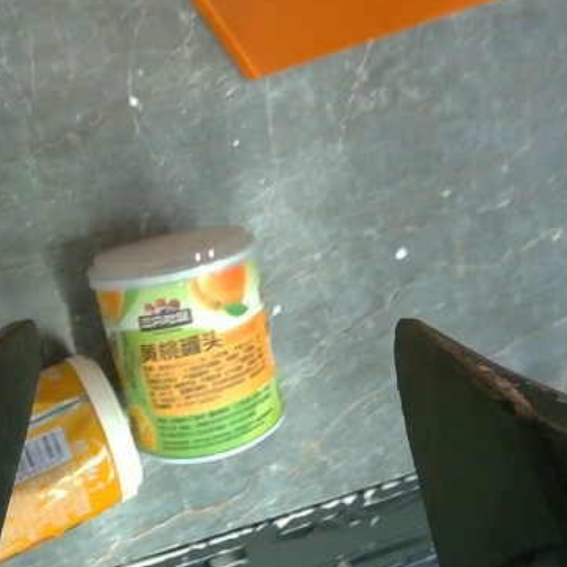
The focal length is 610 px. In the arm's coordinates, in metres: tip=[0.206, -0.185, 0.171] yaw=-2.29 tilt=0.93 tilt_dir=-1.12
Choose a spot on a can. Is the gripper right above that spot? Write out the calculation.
Can: at (177, 295)
Going straight down, the gripper lands at: (59, 279)
Error right in the image ≈ 0.030 m
Error up in the image ≈ -0.002 m
Image right, in the arm's axes = (cos(yaw), sin(yaw)) = (cos(-2.29), sin(-2.29)) = (-0.659, -0.752)
Image up, in the arm's axes = (-sin(yaw), cos(yaw)) = (0.752, -0.659)
Move = error right × image right + error up × image up = 0.030 × (-0.659, -0.752) + (-0.002) × (0.752, -0.659) = (-0.021, -0.021) m
New position = tip + move = (0.206, -0.185) + (-0.021, -0.021) = (0.185, -0.206) m
Length of the move = √((-0.021)² + (-0.021)²) = 0.030 m
Lined up (within 0.02 m)? 0.030 ≥ 0.02, so no
